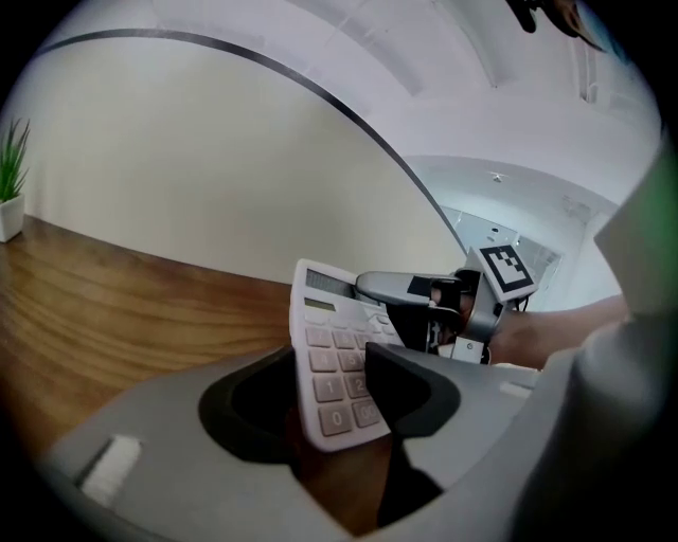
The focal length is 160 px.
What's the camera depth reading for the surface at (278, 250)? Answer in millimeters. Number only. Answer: 211
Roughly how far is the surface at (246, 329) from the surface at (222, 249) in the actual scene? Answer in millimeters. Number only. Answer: 111
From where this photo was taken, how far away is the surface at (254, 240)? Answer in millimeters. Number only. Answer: 191
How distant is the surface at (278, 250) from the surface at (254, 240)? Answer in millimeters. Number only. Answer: 34
